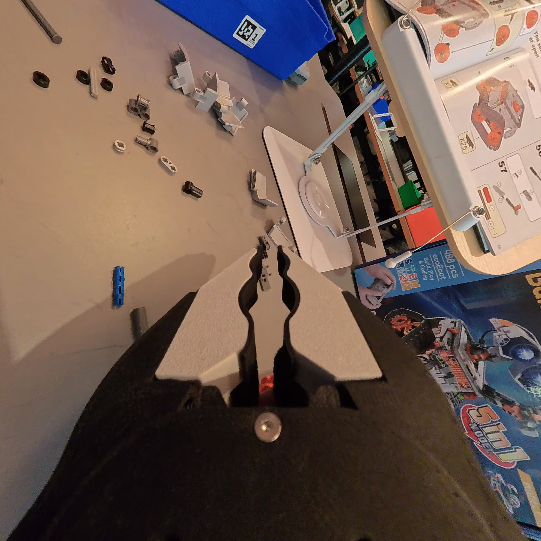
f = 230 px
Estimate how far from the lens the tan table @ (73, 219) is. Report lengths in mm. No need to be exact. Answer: About 135mm.
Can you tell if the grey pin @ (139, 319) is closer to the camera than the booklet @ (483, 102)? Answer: Yes.
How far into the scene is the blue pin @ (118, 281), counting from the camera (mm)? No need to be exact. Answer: About 138mm.
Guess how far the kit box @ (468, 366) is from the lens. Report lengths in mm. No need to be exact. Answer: About 280mm.
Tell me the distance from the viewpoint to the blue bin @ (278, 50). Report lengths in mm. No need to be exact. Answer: About 351mm.
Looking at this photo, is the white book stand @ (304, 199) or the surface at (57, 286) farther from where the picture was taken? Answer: The white book stand @ (304, 199).
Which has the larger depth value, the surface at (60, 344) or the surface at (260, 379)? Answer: The surface at (260, 379).
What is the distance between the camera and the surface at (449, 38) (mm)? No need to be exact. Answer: About 208mm.
